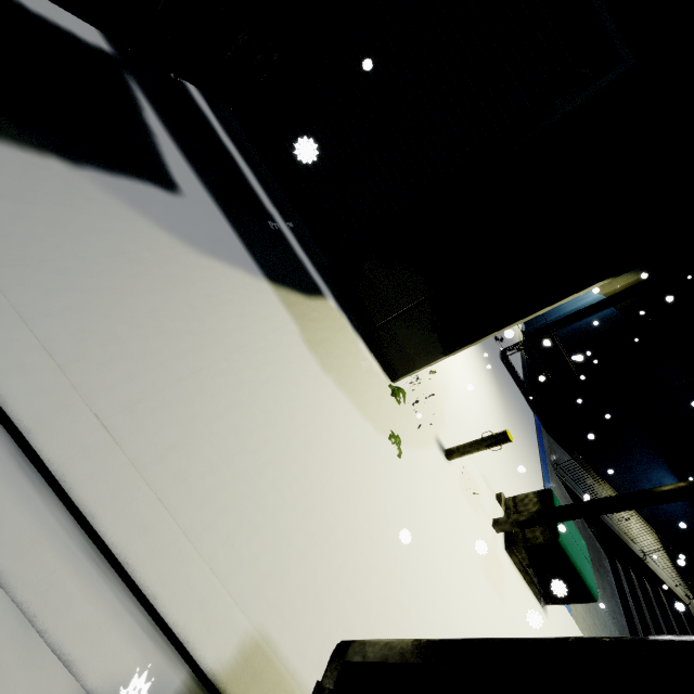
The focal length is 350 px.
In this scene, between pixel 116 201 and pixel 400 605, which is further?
pixel 400 605

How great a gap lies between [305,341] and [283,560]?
2500 millimetres

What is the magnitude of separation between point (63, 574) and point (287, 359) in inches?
103

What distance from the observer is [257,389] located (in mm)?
3602

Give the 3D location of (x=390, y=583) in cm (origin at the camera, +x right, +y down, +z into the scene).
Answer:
(48, 259, 380)

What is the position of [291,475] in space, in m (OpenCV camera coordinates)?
(-0.55, 1.27, 3.42)

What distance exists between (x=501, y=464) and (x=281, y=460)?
724cm

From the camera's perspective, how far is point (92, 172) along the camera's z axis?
326 centimetres

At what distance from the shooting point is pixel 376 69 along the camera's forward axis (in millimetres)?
4875

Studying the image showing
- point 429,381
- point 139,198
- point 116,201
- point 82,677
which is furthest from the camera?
point 429,381

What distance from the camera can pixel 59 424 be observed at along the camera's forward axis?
2.20 metres

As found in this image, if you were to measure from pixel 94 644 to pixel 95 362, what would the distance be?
1748mm

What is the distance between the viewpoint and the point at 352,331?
5.71 metres

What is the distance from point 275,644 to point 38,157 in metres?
4.38

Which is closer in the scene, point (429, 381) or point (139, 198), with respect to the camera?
point (139, 198)

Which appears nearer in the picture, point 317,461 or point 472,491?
point 317,461

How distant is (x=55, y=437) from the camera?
2160mm

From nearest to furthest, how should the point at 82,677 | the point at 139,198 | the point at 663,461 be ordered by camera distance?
1. the point at 82,677
2. the point at 139,198
3. the point at 663,461

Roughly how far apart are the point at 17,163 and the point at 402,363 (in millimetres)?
4927

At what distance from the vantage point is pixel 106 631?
2.10 metres

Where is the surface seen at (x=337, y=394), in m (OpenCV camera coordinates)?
(-0.12, 0.63, 4.61)

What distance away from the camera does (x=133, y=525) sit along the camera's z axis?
2.26 metres

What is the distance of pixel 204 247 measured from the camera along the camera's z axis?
12.9ft
